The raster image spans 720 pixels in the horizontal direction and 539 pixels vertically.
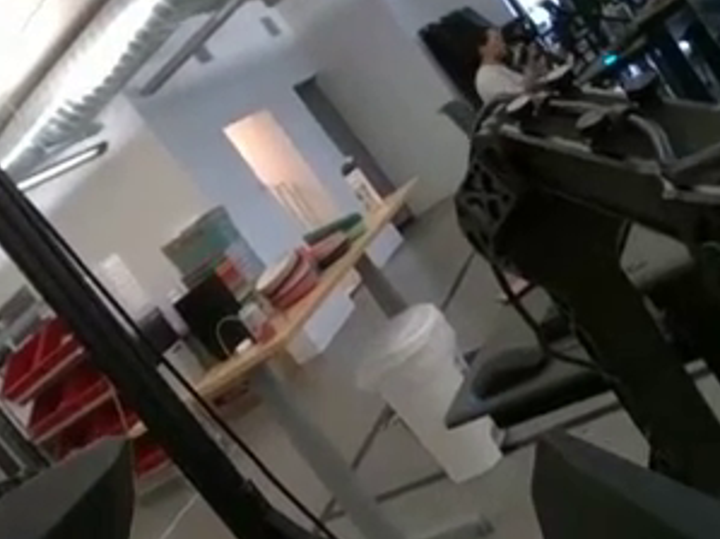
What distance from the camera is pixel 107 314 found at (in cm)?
65.9

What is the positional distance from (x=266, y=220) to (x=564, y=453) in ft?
15.905

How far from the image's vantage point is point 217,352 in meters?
2.496

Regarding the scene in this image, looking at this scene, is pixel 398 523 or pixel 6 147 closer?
pixel 398 523

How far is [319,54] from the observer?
17.246ft

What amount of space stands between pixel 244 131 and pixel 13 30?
4.815 ft

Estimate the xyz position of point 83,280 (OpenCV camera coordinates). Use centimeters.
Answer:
(-24.2, 0.9, 65.6)

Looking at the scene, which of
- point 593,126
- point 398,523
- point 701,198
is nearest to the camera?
point 701,198

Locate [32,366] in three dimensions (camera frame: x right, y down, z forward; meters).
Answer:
(-1.946, 0.576, 4.391)

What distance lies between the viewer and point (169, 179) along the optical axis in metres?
4.810

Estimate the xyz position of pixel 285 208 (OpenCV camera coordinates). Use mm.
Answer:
(-487, -381, 4944)

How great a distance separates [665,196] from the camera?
28.1 cm

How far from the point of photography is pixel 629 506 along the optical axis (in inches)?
3.36

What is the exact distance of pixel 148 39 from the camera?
4.804 meters

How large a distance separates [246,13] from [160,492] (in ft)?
10.620

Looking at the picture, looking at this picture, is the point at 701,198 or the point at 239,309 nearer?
the point at 701,198

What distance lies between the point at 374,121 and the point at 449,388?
2515mm

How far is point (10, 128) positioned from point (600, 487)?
523.5cm

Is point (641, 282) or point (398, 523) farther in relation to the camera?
point (398, 523)

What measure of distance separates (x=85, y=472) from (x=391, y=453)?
3.892 metres

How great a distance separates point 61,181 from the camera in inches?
191.97

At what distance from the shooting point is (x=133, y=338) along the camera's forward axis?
0.672 meters

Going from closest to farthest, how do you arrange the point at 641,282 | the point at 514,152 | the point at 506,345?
the point at 514,152
the point at 641,282
the point at 506,345
